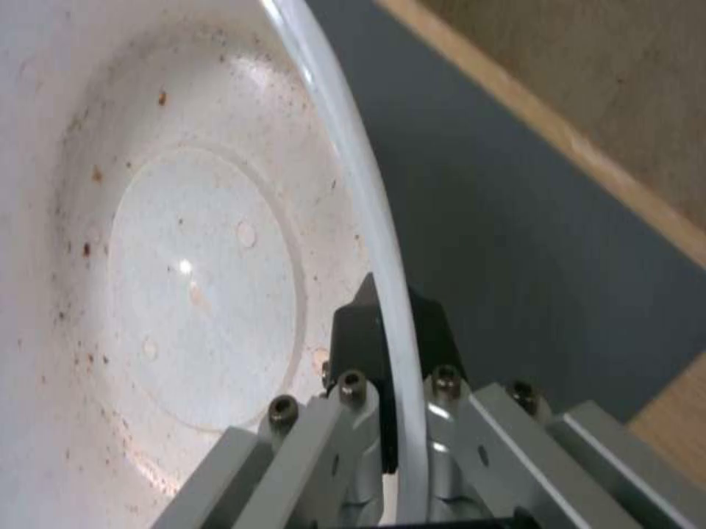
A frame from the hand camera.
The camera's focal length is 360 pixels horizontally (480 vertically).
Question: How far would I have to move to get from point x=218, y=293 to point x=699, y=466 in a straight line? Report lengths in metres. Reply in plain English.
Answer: The distance separating point x=218, y=293 and point x=699, y=466 is roughly 0.282 metres.

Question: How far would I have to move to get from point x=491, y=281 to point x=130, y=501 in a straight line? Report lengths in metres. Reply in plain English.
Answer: The distance separating point x=491, y=281 and point x=130, y=501 is roughly 0.227 metres.

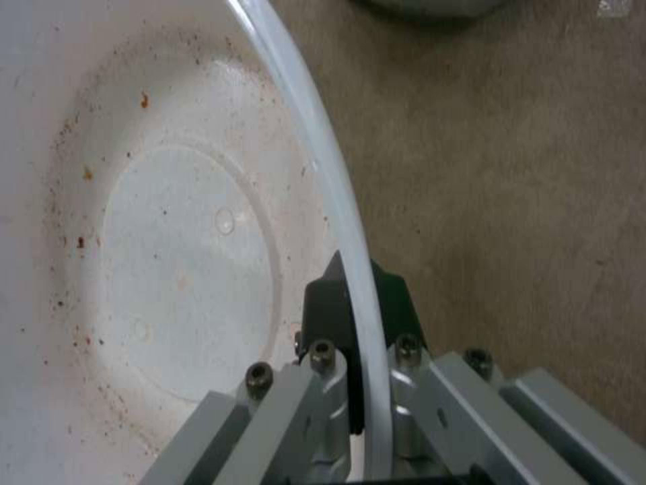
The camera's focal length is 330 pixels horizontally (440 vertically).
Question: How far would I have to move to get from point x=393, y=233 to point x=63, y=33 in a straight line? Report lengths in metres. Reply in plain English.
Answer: The distance separating point x=393, y=233 and point x=63, y=33 is roughly 0.610 metres.

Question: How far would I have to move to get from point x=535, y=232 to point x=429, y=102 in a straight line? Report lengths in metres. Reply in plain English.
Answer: The distance separating point x=535, y=232 and point x=429, y=102 is roughly 0.271 metres.

